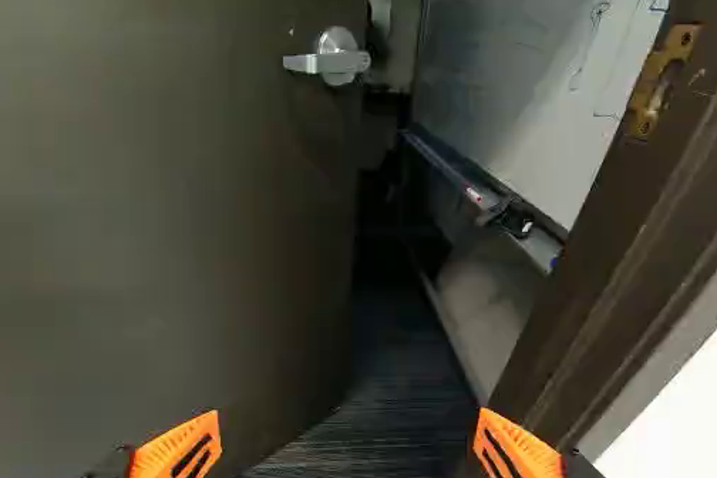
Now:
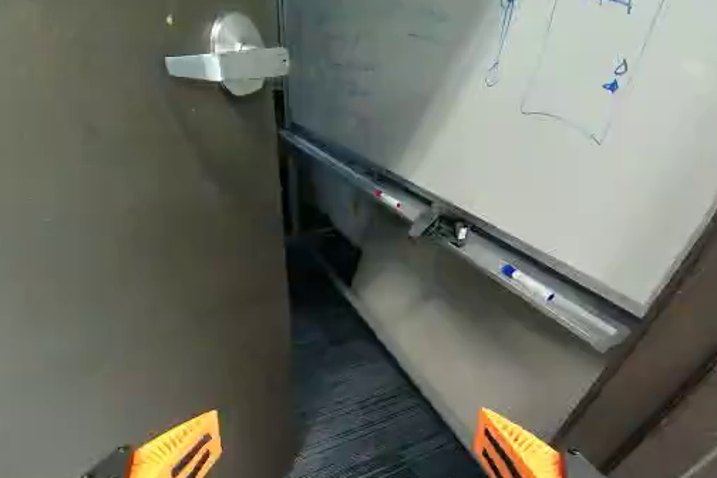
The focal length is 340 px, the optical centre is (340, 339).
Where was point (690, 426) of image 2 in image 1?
[567, 336]
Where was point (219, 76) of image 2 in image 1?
[315, 69]
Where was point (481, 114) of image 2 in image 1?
[561, 116]
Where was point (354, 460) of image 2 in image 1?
[388, 425]
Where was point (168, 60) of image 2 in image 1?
[284, 58]
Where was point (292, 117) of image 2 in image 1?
[414, 117]
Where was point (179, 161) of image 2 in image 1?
[282, 128]
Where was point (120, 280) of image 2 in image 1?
[229, 201]
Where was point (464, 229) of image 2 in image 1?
[529, 223]
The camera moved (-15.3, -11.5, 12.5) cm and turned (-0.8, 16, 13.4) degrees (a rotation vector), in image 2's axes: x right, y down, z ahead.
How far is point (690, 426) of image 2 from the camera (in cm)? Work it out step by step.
Match in image 1: (567, 336)
Lens distortion: too large to triangulate
Depth by eye ~ 25.5 cm
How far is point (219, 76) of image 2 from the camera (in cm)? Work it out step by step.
Match in image 1: (315, 69)
Lens distortion: small
Without the rotation = (315, 69) rotated by (0.8, -16, -13.4) degrees = (143, 62)
Disparity in x = 143 - 219 = -76 px
Pixels from centre = 143 - 340 = -197 px
Depth = (focal length * move right - pixels from centre * move ahead) / disparity = (340 * (-15.3) - (-197) * 12.5) / (-76) = (-5202 - (-2462.5)) / (-76) = -2739.5 / (-76) = 36.0 cm
